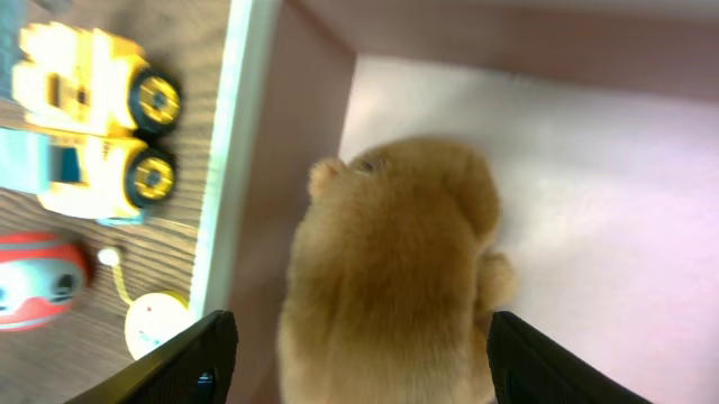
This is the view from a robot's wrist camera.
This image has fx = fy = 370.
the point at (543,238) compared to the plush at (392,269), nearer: The plush at (392,269)
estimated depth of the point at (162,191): 21 centimetres
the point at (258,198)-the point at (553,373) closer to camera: The point at (553,373)
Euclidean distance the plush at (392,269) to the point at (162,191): 17 centimetres
